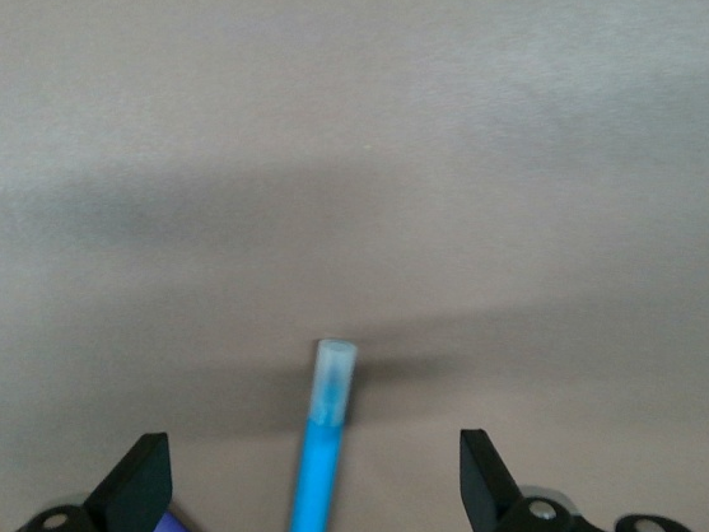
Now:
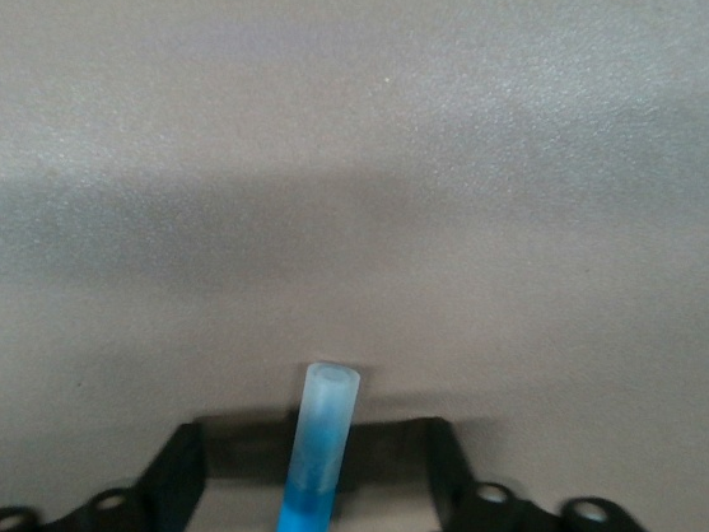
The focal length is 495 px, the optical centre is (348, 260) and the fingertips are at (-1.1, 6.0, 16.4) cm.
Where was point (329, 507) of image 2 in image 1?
[340, 433]
